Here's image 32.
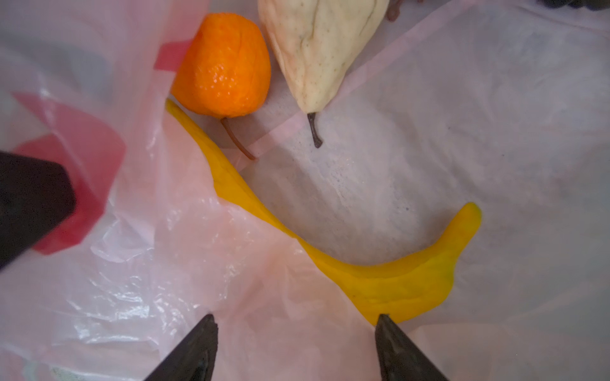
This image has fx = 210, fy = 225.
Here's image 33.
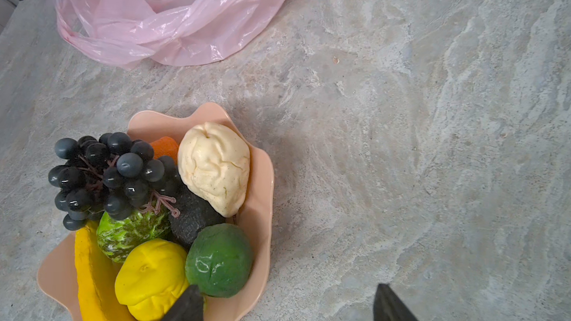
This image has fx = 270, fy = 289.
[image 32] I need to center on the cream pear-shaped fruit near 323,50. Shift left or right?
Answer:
I'd say right.
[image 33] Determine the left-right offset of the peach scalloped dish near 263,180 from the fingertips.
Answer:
Probably 0.019m to the left.
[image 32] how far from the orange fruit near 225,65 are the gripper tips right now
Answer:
0.120m away.
